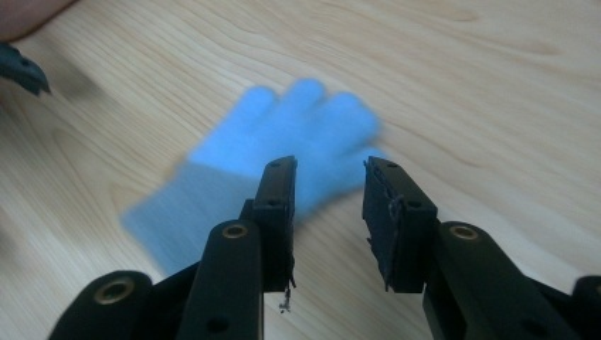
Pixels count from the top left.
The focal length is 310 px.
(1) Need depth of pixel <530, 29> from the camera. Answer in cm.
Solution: The depth is 19.0 cm.
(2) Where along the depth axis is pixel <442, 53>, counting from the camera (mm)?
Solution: 187 mm from the camera.
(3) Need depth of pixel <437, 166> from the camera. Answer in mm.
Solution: The depth is 160 mm.
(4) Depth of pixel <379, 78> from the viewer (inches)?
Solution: I'd estimate 7.2 in.
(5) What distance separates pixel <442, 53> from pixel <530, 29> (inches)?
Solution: Just about 2.3 in.
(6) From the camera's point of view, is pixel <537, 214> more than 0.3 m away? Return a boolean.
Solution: false
